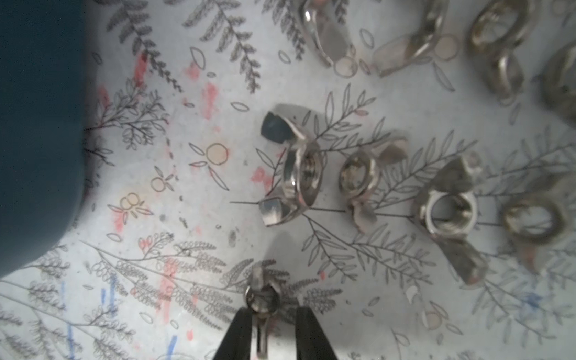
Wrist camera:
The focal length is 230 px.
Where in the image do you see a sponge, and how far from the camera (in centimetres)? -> I can't tell, because I don't see any sponge.
